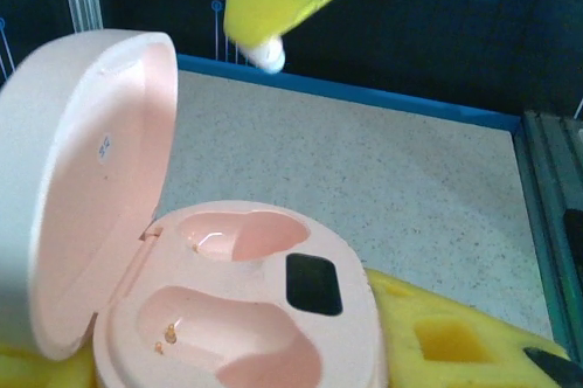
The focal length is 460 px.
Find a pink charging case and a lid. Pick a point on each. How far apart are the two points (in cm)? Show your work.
Pink charging case: at (231, 305), depth ≈ 6.2 cm
Lid: at (104, 159), depth ≈ 7.4 cm
Offset across the image ≈ 2.8 cm
Depth offset = 7.4 - 6.2 = 1.2 cm
Total distance = sqrt(offset across the image^2 + depth offset^2) = sqrt(2.8^2 + 1.2^2) = 3.0 cm
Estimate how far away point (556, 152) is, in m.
0.55
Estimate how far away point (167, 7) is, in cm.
77.2
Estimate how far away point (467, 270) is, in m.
0.40
